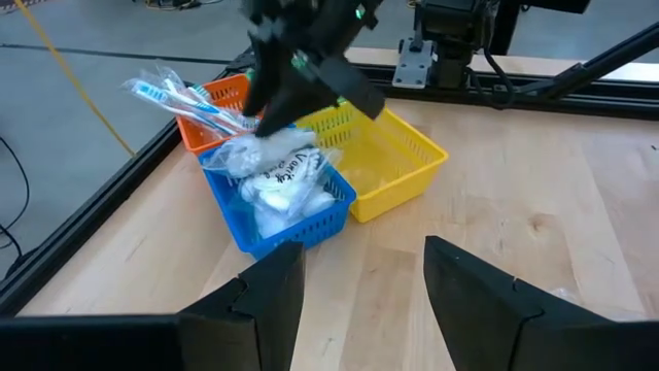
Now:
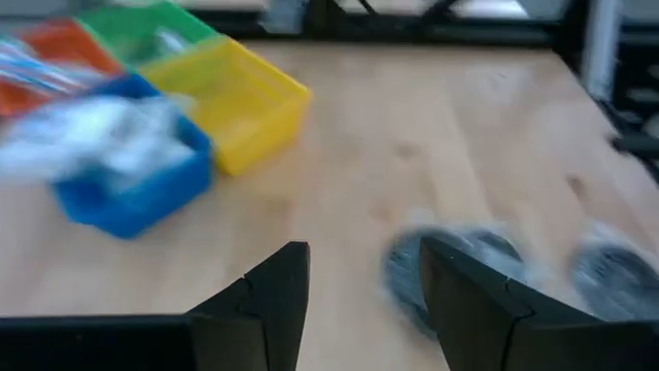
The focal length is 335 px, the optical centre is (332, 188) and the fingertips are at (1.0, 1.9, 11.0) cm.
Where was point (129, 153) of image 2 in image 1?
[283, 193]
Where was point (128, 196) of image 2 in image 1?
[280, 232]
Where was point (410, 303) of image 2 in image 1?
out of view
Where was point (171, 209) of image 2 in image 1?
[307, 248]
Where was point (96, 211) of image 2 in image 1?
[252, 241]
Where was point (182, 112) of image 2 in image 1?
[329, 162]
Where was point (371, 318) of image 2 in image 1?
out of view
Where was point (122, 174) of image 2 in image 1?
[275, 212]
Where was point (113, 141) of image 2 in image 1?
[274, 183]
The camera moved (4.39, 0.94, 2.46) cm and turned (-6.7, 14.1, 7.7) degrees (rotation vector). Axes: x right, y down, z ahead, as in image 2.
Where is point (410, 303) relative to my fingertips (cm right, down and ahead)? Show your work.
Same point in image 1: out of view, so can't triangulate
Estimated depth ≈ 24.6 cm
Right of the camera = (x - centre x) · depth / focal length = (410 - 332) · 24.6 / 335 = 5.7 cm
Down from the camera = (y - centre y) · depth / focal length = (303 - 188) · 24.6 / 335 = 8.4 cm
Offset = (right, down, depth) - fingertips = (5.7, 8.4, 24.6) - (1.0, 1.9, 11.0) = (4.7, 6.5, 13.6) cm
Between the fingers? no
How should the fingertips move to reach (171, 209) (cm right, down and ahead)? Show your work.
Same point in image 1: (307, 248)
Lens distortion: small
Corrected for the turn = (307, 248) rotated by (6.7, -14.1, -7.7) degrees = (228, 219)
Parallax in x = 228 - 171 = 57 px
Pixels from centre = 228 - 332 = -104 px
Depth = (focal length · move right - pixels from centre · move ahead) / parallax = (335 · 4.39 - (-104) · 2.46) / 57 = (1470.65 - (-255.84)) / 57 = 1726.49 / 57 = 30.3 cm
Right of the camera = (x - centre x) · depth / focal length = (171 - 332) · 30.3 / 335 = -14.6 cm
Down from the camera = (y - centre y) · depth / focal length = (209 - 188) · 30.3 / 335 = 1.9 cm
Offset = (right, down, depth) - fingertips = (-14.6, 1.9, 30.3) - (1.0, 1.9, 11.0) = (-15.6, 0.0, 19.3) cm
Between the fingers? no
